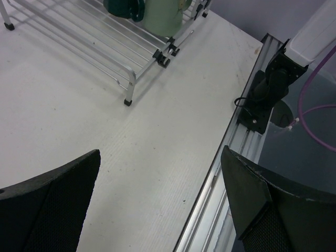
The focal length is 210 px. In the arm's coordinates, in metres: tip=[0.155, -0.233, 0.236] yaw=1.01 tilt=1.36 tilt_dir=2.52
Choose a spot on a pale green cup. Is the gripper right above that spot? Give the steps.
Pale green cup: at (162, 16)
Going straight down, the gripper lands at: (129, 206)
Offset right in the picture ≈ 0.025 m
Offset up in the picture ≈ 0.371 m
Picture right, in the arm's axes = (cos(yaw), sin(yaw)) = (cos(1.01), sin(1.01)) = (0.532, 0.847)
Picture up, in the arm's axes = (-sin(yaw), cos(yaw)) = (-0.847, 0.532)
Move = offset right * picture right + offset up * picture up = 0.025 * (0.532, 0.847) + 0.371 * (-0.847, 0.532) = (-0.301, 0.219) m
New position = tip + move = (0.155, -0.233) + (-0.301, 0.219) = (-0.146, -0.014) m
Length of the move = sqrt((-0.301)^2 + 0.219^2) = 0.372 m
Lined up (within 0.02 m)? 0.372 >= 0.02, so no
